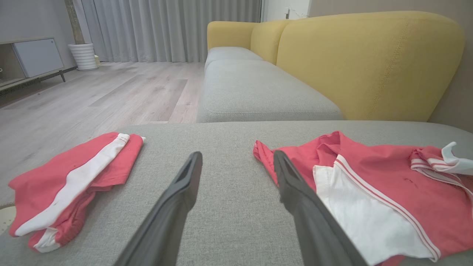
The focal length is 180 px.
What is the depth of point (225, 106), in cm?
64.8
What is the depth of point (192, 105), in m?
1.589
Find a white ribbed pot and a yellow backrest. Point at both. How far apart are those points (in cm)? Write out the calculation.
White ribbed pot: at (81, 50), depth ≈ 254.4 cm
Yellow backrest: at (377, 59), depth ≈ 59.4 cm
Offset in the image plane ≈ 295.4 cm
Depth offset = 254.4 - 59.4 = 195.0 cm
Straight-line distance = sqrt(offset in the image plane^2 + depth offset^2) = sqrt(295.4^2 + 195.0^2) = 354.0 cm
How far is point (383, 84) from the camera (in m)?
0.595
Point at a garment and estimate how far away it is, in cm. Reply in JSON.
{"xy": [54, 188], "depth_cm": 22.4}
